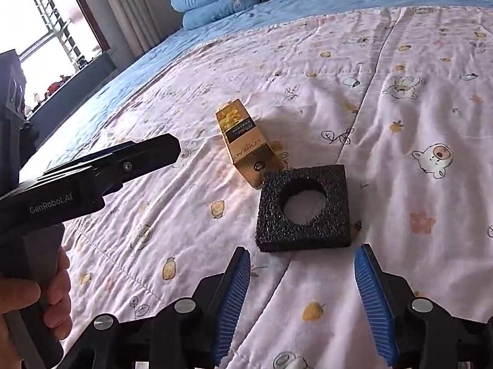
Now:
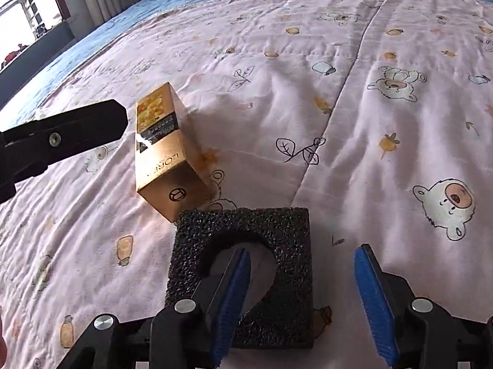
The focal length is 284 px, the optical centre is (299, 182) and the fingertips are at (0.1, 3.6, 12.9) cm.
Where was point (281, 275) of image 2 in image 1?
[329, 202]
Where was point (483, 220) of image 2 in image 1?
[460, 167]
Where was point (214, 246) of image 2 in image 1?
[287, 190]
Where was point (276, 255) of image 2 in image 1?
[325, 191]
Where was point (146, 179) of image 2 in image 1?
[237, 157]
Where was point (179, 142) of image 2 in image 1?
[259, 133]
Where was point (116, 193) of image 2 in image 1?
[205, 177]
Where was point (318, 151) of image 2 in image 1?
[349, 136]
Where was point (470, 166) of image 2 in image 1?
[452, 135]
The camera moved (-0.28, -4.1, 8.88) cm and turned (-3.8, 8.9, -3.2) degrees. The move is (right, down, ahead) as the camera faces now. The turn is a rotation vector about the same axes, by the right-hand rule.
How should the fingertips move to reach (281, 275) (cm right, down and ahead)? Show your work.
In image 1: (329, 202)
Lens distortion: small
Corrected for the turn = (329, 202) rotated by (3.8, -8.9, 3.2) degrees = (284, 183)
Parallax in y = 183 - 275 = -92 px
Pixels from centre = 183 - 182 = 1 px
Depth = (focal length * move down - pixels from centre * move ahead) / parallax = (284 * (-4.1) - 1 * 8.88) / (-92) = (-1164.4 - 8.88) / (-92) = -1173.28 / (-92) = 12.8 cm
Right of the camera = (x - centre x) * depth / focal length = (281 - 299) * 12.8 / 284 = -0.8 cm
Down from the camera = (y - centre y) * depth / focal length = (275 - 182) * 12.8 / 284 = 4.2 cm
Offset = (right, down, depth) - fingertips = (-0.8, 4.2, 12.8) - (0.1, 3.6, 12.9) = (-0.9, 0.6, -0.1) cm
Is that point where the fingertips would close? yes
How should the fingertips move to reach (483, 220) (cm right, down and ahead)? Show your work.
In image 1: (460, 167)
Lens distortion: noticeable, but triangulation still works here
Corrected for the turn = (460, 167) rotated by (3.8, -8.9, 3.2) degrees = (408, 157)
Parallax in x = 408 - 483 = -75 px
Pixels from centre = 408 - 299 = 109 px
Depth = (focal length * move right - pixels from centre * move ahead) / parallax = (284 * (-0.28) - 109 * 8.88) / (-75) = (-79.52 - 967.92) / (-75) = -1047.44 / (-75) = 14.0 cm
Right of the camera ≈ 10.7 cm
Down from the camera ≈ 2.2 cm
Offset = (right, down, depth) - fingertips = (10.7, 2.2, 14.0) - (0.1, 3.6, 12.9) = (10.6, -1.4, 1.1) cm
Is that point where the fingertips would close? no
